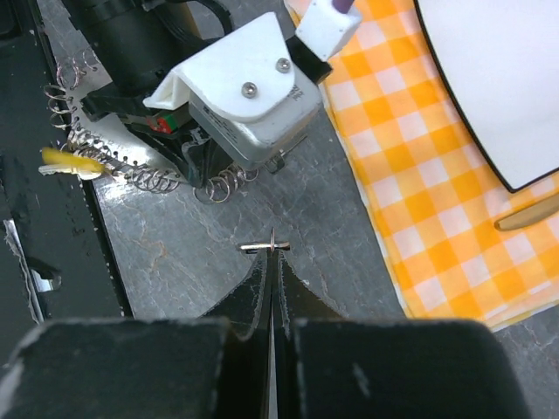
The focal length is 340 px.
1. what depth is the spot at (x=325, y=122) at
Roughly 0.33 metres.
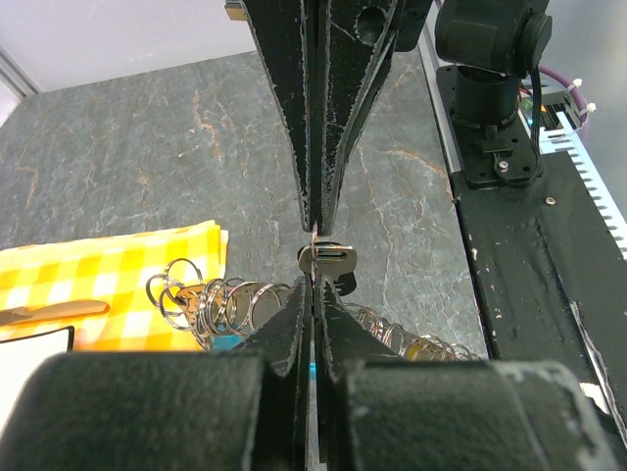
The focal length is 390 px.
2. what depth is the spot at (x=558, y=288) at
Roughly 0.30 metres.
